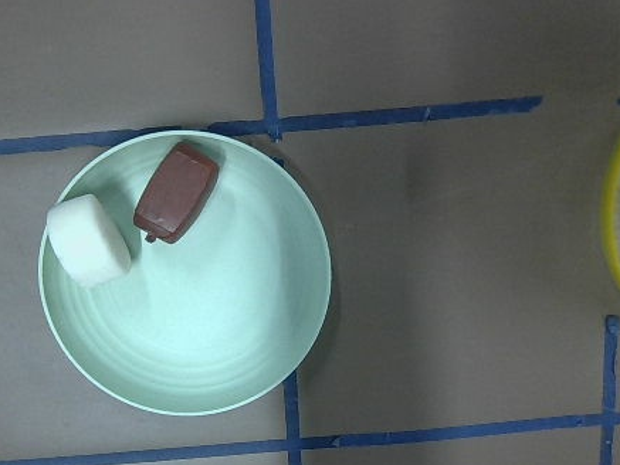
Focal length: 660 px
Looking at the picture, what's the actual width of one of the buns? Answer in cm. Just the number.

4.2

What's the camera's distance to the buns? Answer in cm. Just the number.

41.6

